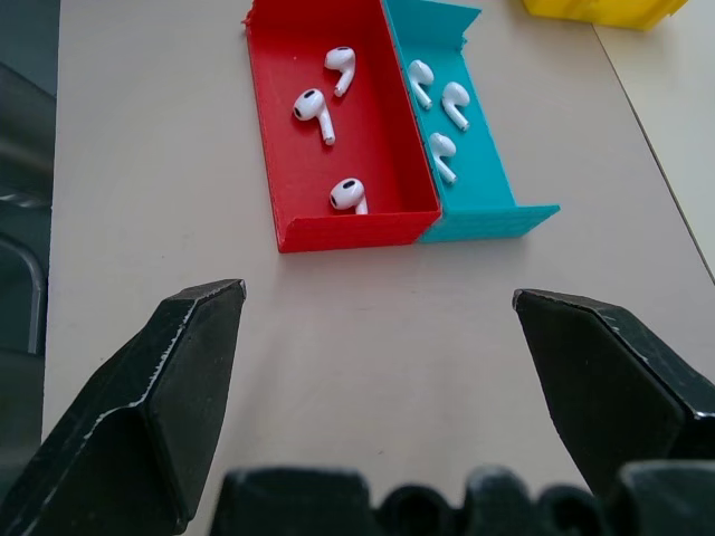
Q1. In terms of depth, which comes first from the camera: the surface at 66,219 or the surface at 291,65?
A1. the surface at 66,219

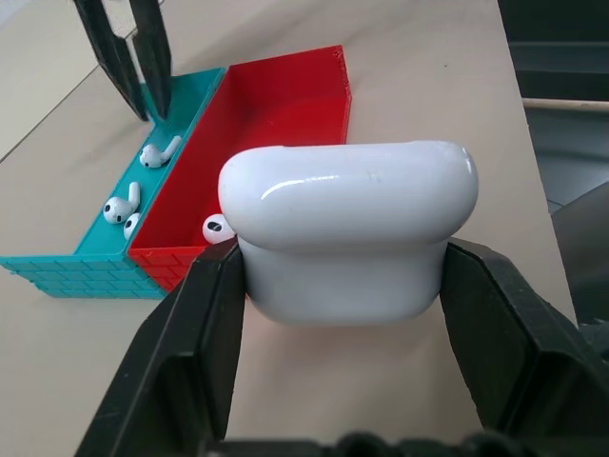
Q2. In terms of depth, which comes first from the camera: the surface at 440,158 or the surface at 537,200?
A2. the surface at 440,158

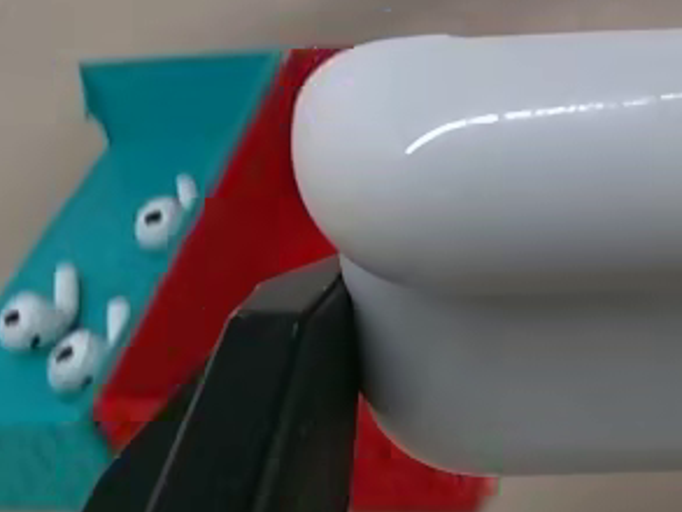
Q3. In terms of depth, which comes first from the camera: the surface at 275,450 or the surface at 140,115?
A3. the surface at 275,450

